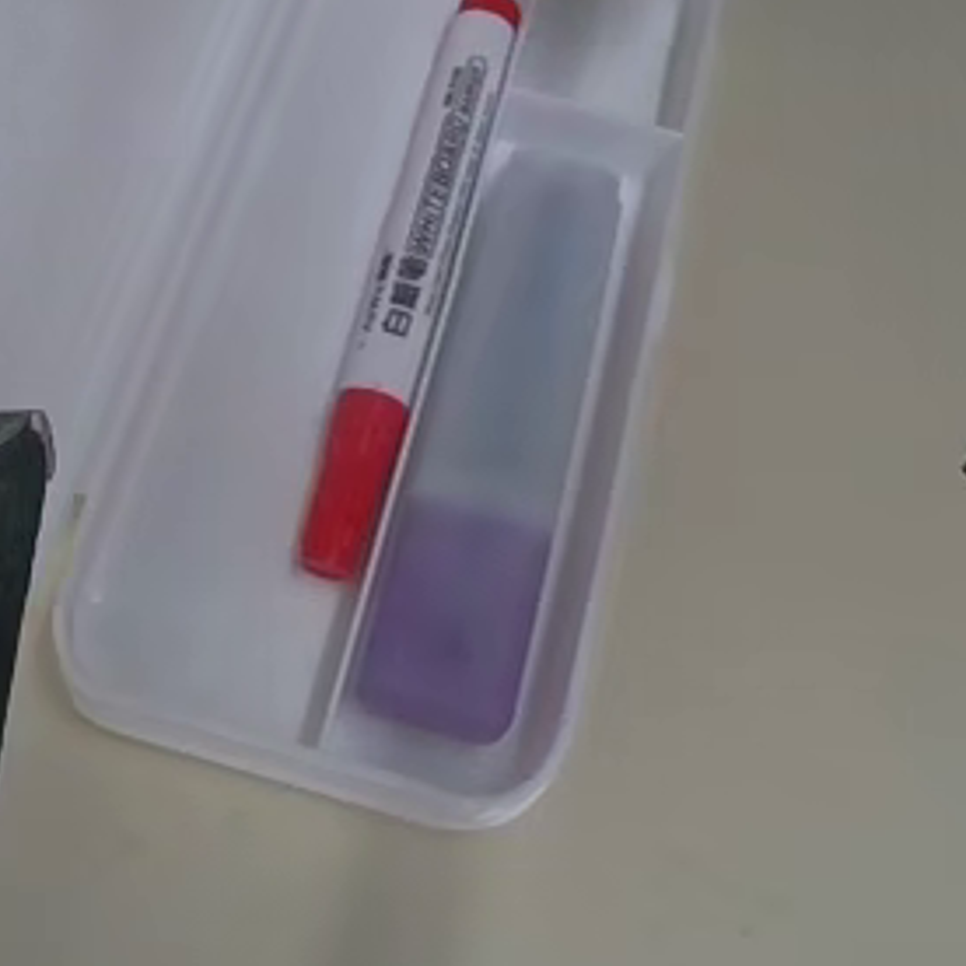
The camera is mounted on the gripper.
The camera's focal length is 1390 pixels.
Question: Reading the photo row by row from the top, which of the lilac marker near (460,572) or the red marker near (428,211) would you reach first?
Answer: the red marker

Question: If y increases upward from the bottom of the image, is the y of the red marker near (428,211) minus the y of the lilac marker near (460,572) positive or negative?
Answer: positive

